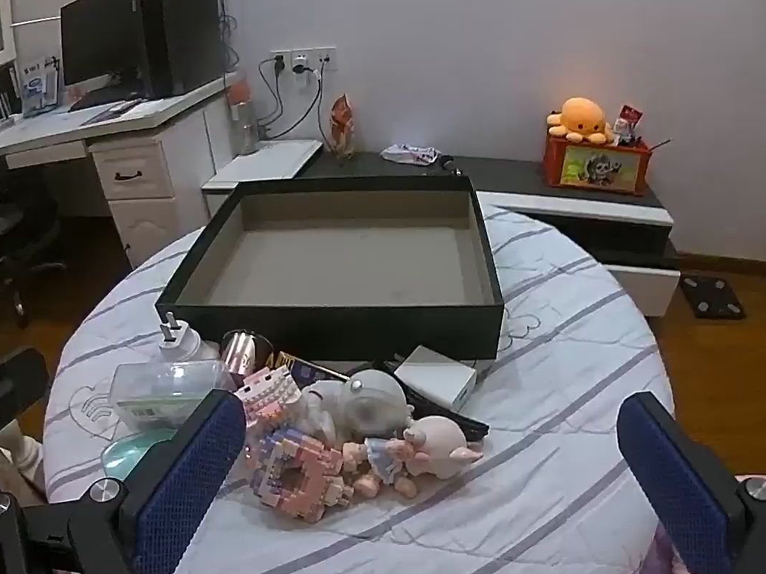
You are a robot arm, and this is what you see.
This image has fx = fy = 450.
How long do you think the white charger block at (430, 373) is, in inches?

2.1 in.

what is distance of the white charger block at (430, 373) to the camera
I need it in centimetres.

31.3 cm.

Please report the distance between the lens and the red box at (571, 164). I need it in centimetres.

130.7 cm.

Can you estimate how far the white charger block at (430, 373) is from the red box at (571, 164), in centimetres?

115.9 cm.

